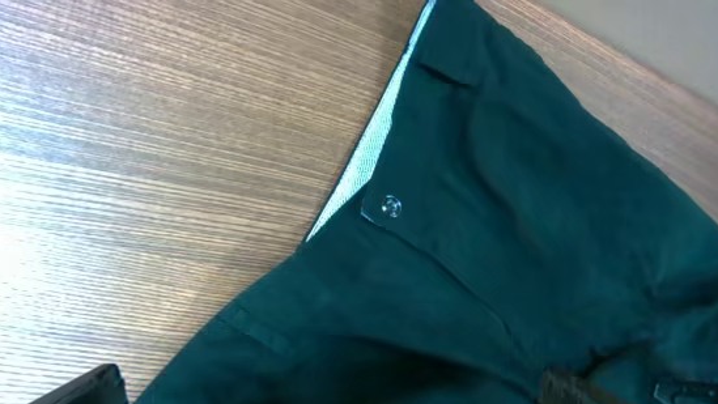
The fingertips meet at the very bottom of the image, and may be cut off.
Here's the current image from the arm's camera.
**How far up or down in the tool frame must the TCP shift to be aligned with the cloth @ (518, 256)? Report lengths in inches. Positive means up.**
-3.3

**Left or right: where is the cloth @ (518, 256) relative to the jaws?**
right

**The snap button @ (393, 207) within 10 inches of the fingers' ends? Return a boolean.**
True

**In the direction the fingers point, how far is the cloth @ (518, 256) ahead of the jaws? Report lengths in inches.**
8.3

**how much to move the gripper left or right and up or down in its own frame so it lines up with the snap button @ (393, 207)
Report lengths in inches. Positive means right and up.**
1.5, -1.4

